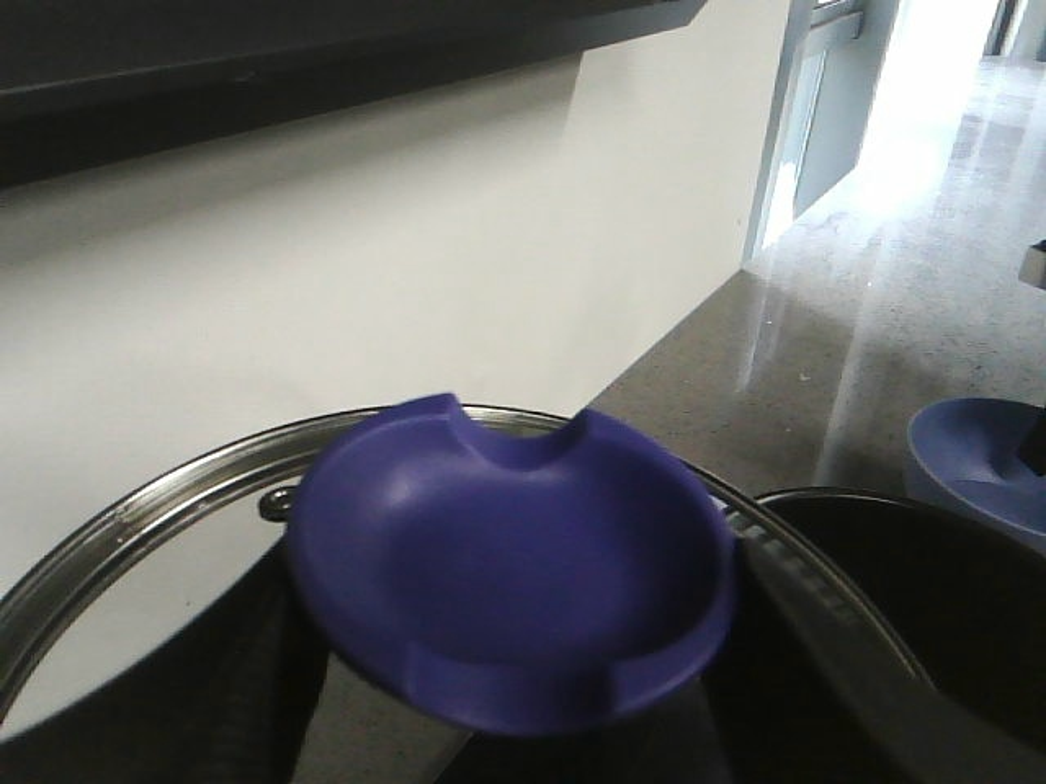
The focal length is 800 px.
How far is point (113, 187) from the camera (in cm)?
26.7
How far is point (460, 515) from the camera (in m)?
0.116
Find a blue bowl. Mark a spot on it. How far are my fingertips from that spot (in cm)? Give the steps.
Where the fingertips would meet: at (521, 588), depth ~ 11.6 cm
Blue bowl: at (528, 587), depth ~ 10.7 cm
Forward = object depth - fingertip depth = 10.7 - 11.6 = -0.9 cm
Right of the fingertips ~ 0.1 cm
Down from the fingertips ~ -0.3 cm
Total distance = sqrt(forward**2 + right**2 + down**2) = sqrt((-0.9)**2 + 0.1**2 + (-0.3)**2) = 1.0 cm
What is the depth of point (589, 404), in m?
0.663
